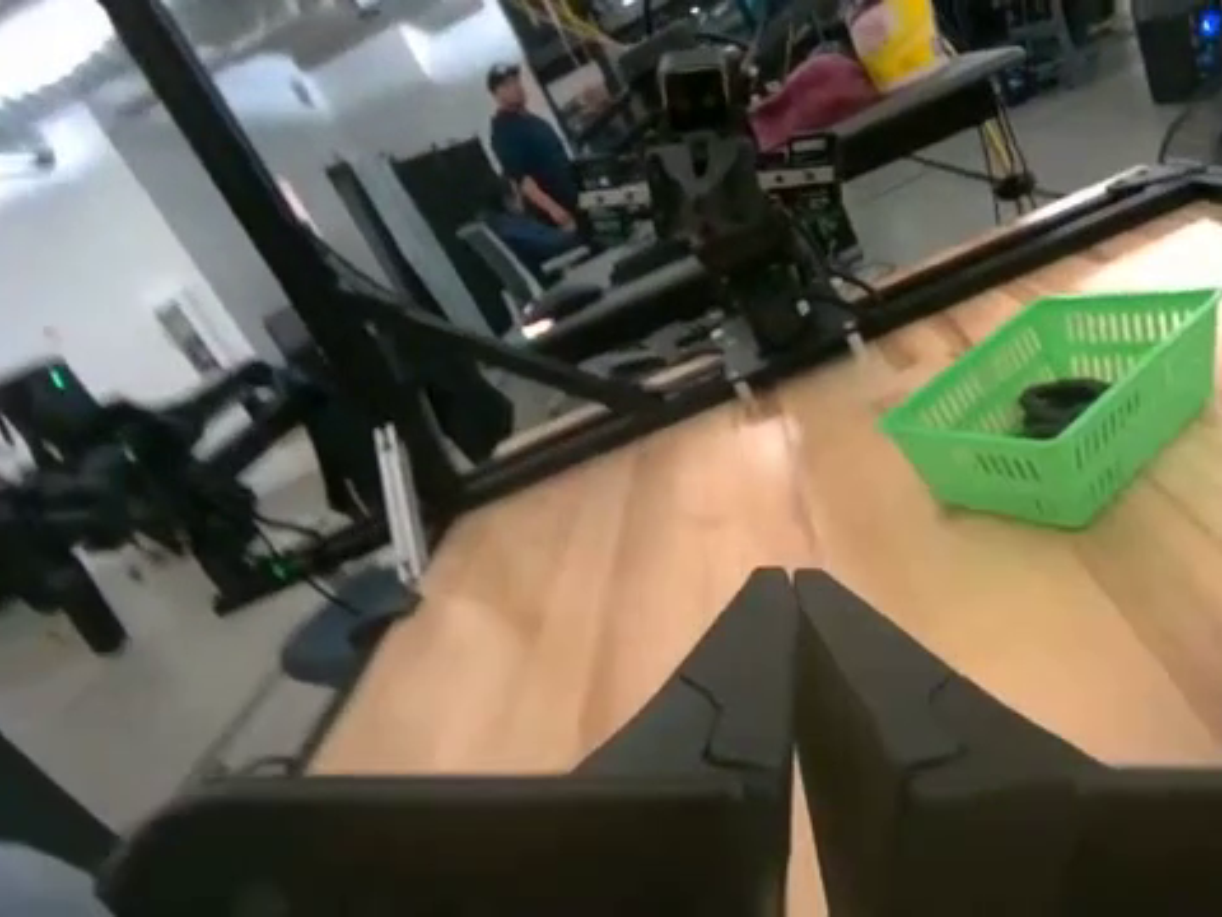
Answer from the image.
Is the green basket more than 86 mm in width? Reply YES or NO.
YES

Camera distance of the green basket? Answer in a sentence.
Measured from the camera, the green basket is 365 mm away.

